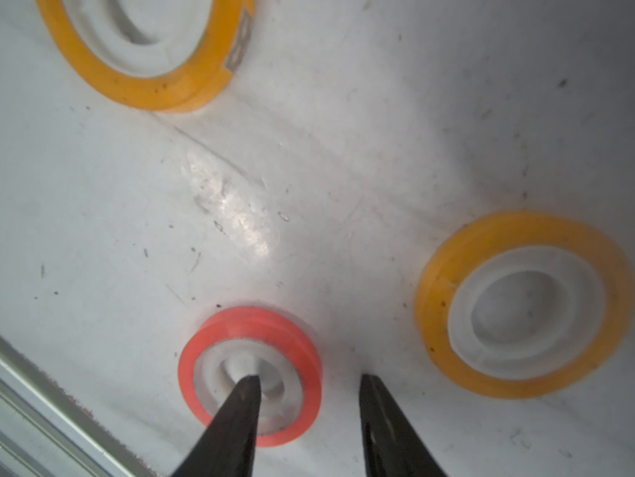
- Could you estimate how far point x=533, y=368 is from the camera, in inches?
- About 3.2 inches.
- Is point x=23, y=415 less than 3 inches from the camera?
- No.
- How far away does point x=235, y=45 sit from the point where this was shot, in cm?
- About 6.6 centimetres.
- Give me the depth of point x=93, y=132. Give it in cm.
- About 7.9 centimetres.
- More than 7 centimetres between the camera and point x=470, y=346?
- Yes.
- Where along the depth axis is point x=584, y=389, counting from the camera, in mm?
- About 87 millimetres.
